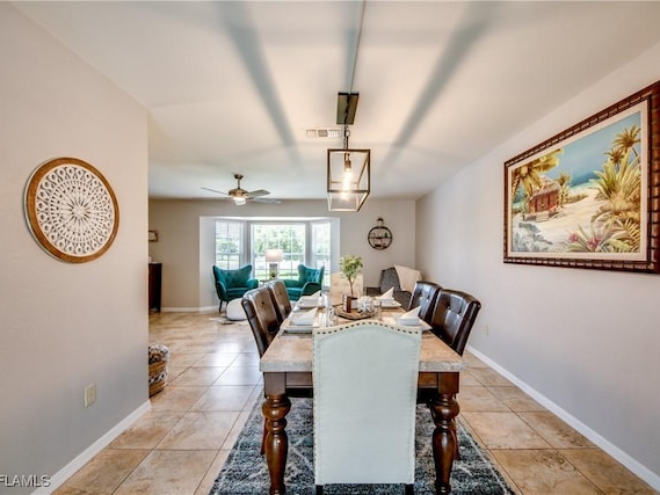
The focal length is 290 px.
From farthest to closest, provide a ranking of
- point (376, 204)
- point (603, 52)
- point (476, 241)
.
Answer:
point (376, 204), point (476, 241), point (603, 52)

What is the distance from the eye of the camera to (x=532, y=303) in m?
2.51

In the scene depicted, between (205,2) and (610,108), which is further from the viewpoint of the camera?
(610,108)

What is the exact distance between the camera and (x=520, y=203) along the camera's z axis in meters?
2.63

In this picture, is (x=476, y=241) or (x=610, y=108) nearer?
(x=610, y=108)

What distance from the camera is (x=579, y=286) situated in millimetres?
2027

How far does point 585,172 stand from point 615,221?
42 centimetres

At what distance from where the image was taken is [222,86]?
2041 mm

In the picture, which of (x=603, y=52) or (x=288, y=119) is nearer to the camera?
(x=603, y=52)

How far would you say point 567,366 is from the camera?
2.12 m

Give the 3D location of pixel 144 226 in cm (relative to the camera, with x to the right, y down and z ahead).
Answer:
(-144, -16, 236)

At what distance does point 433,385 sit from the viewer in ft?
4.65

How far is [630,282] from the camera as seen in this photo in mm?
1671

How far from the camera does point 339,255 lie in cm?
660

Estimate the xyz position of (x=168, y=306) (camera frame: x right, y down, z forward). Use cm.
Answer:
(-343, 127, 646)

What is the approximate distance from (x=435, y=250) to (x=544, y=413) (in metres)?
3.08

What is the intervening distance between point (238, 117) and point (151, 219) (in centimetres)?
506

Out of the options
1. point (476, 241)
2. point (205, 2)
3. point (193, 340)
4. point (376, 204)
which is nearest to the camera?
point (205, 2)

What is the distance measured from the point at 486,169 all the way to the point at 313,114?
2143 mm

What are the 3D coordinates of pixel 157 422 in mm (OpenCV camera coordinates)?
(-1286, 1313, 2260)

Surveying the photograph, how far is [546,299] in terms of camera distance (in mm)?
2344

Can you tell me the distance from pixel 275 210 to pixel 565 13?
557cm

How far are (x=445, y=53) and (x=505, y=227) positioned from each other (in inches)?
72.3
